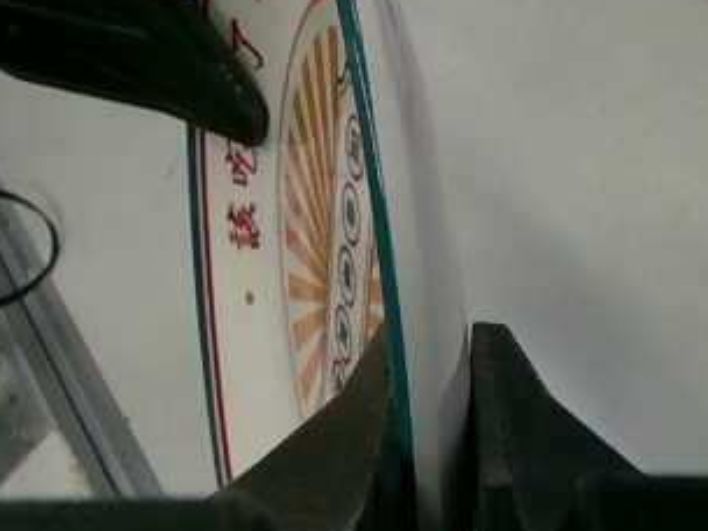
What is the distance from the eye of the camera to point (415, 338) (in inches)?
4.05

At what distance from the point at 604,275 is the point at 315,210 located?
0.26 metres

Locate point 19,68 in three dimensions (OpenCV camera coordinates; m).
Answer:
(-0.089, -0.053, 0.251)

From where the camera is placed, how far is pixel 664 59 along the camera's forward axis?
1.450ft

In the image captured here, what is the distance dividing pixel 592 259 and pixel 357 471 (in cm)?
37.0

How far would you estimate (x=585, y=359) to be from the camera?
1.404ft

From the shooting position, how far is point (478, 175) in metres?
0.48

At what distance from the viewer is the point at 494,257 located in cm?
46.7

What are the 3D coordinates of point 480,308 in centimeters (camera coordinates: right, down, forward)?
(6.5, 2.2, 46.5)

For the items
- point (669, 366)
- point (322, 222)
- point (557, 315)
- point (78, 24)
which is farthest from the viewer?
point (557, 315)

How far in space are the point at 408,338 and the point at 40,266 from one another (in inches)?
23.41

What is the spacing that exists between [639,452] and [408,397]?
0.33m

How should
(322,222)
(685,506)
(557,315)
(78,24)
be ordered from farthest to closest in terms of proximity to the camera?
1. (557,315)
2. (78,24)
3. (322,222)
4. (685,506)

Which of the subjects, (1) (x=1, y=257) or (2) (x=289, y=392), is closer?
(2) (x=289, y=392)

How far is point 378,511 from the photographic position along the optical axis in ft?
0.25

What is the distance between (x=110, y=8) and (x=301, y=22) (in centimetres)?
5.5

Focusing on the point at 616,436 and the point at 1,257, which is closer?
the point at 616,436

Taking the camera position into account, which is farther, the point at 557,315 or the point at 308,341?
the point at 557,315

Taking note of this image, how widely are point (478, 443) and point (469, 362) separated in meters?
0.02

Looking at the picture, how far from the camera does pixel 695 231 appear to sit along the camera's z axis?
1.356 feet

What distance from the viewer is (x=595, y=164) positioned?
449mm

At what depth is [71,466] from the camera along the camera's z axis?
1.904 feet

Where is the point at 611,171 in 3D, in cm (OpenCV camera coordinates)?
(12.8, -4.7, 44.3)
